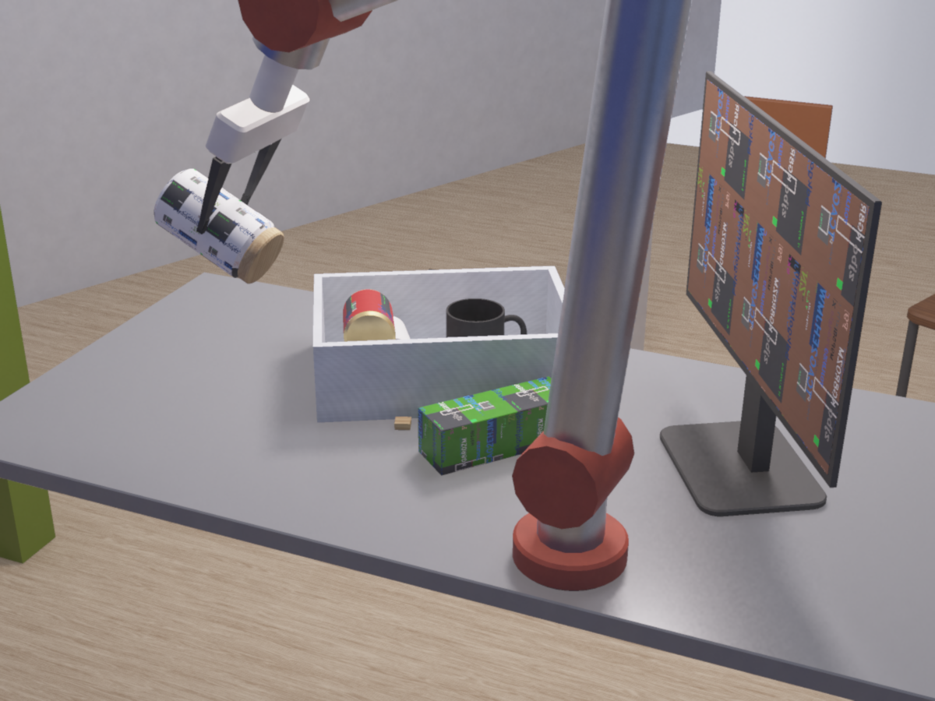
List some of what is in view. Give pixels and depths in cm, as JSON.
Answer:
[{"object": "box", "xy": [482, 426], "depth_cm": 165.3}, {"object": "jar", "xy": [225, 230], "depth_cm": 149.9}]

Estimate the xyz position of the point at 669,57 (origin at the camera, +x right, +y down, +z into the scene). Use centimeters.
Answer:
(18.9, -27.5, 117.3)

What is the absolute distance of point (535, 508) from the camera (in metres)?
1.412

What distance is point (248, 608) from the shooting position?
9.529 ft

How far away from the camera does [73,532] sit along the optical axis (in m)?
3.178

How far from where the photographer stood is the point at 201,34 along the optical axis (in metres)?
4.564

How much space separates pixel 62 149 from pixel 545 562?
340.5 centimetres

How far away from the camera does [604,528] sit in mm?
1457

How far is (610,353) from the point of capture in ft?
4.334

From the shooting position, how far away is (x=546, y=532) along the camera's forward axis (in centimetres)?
144.5

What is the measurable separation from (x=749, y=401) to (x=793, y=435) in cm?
17.0

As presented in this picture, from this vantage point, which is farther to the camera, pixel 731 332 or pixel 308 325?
pixel 308 325

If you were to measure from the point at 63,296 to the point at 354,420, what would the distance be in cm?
302.9

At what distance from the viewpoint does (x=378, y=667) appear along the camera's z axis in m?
2.723

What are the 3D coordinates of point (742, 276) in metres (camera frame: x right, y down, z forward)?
(0.353, -0.096, 1.610)

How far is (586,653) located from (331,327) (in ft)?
3.794

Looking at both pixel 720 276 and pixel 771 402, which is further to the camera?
pixel 720 276

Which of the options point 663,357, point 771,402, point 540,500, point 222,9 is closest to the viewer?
point 540,500
